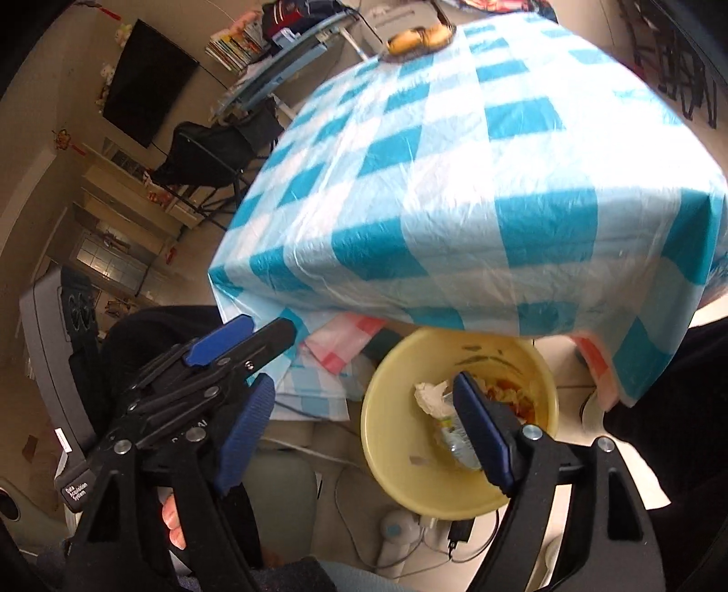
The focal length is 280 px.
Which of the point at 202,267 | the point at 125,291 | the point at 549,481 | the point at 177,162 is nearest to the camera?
the point at 549,481

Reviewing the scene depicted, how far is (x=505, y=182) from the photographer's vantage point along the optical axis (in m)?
0.120

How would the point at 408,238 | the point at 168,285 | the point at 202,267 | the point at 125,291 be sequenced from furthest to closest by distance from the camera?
the point at 125,291 → the point at 168,285 → the point at 202,267 → the point at 408,238

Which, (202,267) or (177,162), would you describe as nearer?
(177,162)

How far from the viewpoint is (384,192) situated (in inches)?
6.81

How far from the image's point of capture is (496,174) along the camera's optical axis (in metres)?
0.126

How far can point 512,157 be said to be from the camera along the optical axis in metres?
0.124

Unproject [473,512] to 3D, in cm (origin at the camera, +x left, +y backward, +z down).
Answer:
(-10.1, -19.1, 19.0)

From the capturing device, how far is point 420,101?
0.212 metres

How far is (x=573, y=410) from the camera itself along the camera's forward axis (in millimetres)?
346

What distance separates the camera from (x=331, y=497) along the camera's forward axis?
519 mm

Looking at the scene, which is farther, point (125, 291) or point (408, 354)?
point (125, 291)

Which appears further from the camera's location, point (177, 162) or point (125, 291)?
point (125, 291)

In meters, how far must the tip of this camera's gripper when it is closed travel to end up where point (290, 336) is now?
0.050

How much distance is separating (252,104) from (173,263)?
224.2cm

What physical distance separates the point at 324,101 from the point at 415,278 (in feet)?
1.324

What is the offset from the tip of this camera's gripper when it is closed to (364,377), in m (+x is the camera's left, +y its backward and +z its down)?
(0.000, -0.382, 0.097)

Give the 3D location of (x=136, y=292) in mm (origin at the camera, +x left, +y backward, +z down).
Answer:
(3544, -3298, -210)

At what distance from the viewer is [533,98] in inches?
5.18

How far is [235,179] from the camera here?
96.2 cm

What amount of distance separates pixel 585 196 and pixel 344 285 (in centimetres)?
18.1

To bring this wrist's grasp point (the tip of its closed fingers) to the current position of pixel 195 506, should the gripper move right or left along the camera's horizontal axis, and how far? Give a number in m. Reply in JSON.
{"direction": "left", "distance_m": 0.038}

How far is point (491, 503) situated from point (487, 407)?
8.04 inches

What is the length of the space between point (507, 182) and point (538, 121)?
0.214 ft

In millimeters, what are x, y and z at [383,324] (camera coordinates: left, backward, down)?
(-30, -421, 28)

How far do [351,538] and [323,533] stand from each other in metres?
0.079

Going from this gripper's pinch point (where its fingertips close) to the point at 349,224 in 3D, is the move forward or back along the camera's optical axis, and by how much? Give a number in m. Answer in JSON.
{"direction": "forward", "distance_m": 0.049}
